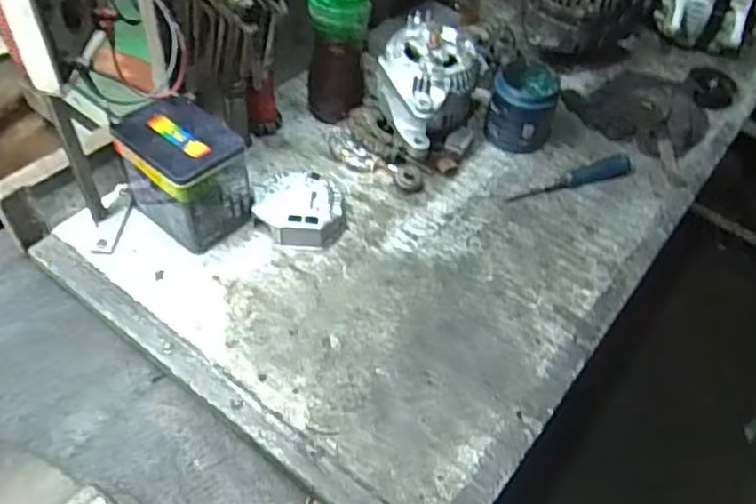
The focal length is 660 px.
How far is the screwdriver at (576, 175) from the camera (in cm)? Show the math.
Opposite edges: (505, 199), (632, 163)
Actual span across the line of sight ≈ 18.4 cm
Span in the image = √((632 - 505)² + (199 - 163)²) = 132 px
Depth = focal length × actual span / span in the image = 660 × 18.4 / 132 = 92.0 cm
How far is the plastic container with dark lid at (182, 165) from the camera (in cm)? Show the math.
Opposite edges: (157, 98), (206, 250)
Actual span across the line of sight ≈ 18.4 cm
Span in the image = √((206 - 157)² + (250 - 98)²) = 160 px
Depth = focal length × actual span / span in the image = 660 × 18.4 / 160 = 75.9 cm
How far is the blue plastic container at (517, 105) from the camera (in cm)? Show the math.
Opposite edges: (532, 59), (512, 153)
Actual span across the line of sight ≈ 13.7 cm
Span in the image = √((532 - 512)² + (153 - 59)²) = 96 px
Depth = focal length × actual span / span in the image = 660 × 13.7 / 96 = 94.2 cm
